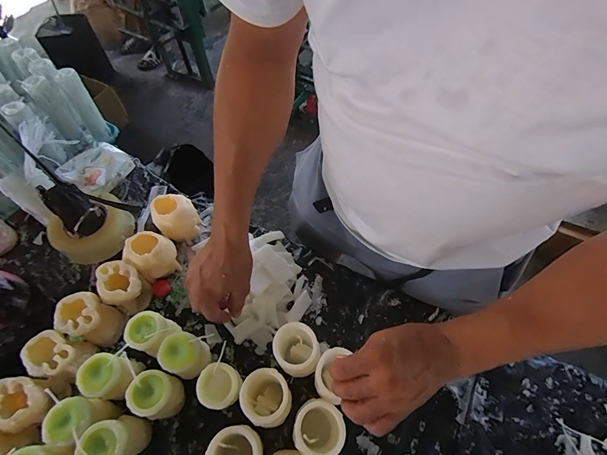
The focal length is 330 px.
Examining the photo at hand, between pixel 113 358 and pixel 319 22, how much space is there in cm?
45.5

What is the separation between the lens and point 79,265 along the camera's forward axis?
623 millimetres

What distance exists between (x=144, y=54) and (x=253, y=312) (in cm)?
252.4

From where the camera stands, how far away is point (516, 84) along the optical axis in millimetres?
167

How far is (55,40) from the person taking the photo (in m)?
1.938

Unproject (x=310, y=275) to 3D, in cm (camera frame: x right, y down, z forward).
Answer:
(1.3, 8.7, 59.7)

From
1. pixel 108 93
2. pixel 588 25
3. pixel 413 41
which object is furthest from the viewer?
pixel 108 93

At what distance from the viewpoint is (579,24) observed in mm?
139

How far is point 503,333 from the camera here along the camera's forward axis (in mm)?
324

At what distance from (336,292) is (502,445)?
31.8 cm

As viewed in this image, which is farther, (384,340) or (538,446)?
(538,446)

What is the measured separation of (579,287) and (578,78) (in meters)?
0.241

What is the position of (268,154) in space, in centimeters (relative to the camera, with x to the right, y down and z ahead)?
(-4.8, -10.1, 44.9)

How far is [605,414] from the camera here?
473 millimetres

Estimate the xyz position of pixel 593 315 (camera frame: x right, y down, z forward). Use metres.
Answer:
(0.258, 0.079, 0.292)

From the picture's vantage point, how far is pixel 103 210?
24.38 inches

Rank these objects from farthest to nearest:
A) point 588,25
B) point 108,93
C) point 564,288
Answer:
point 108,93 > point 564,288 > point 588,25

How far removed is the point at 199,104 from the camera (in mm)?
2043

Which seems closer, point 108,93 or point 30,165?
point 30,165

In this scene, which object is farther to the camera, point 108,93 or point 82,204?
point 108,93

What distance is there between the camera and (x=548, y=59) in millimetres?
152

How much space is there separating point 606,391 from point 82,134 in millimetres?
1130

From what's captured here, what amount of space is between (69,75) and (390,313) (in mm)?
786
